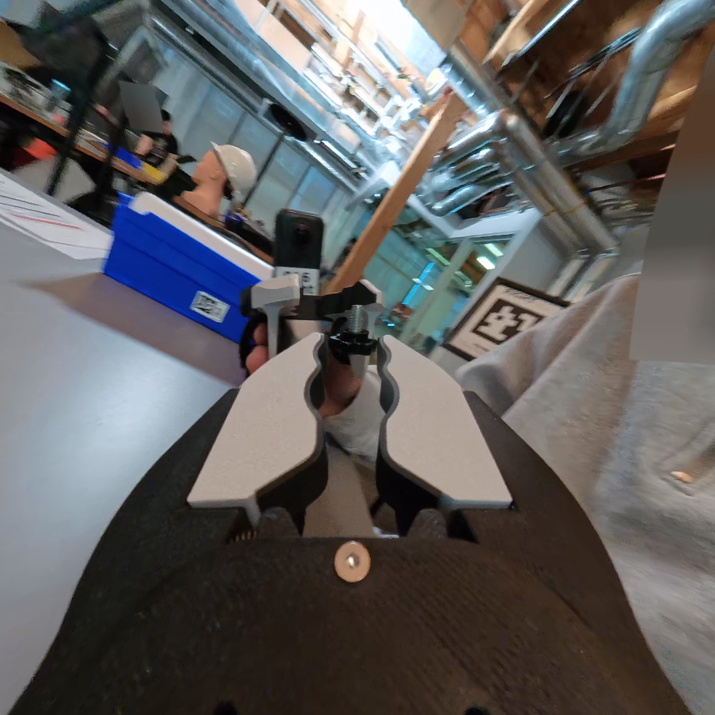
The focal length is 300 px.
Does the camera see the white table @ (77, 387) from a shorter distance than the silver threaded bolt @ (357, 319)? no
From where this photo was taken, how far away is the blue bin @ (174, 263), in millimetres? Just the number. 393
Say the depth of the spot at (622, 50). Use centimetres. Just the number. 222.8
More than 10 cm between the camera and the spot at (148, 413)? yes
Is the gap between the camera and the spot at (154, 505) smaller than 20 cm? yes
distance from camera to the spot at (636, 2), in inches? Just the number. 77.5
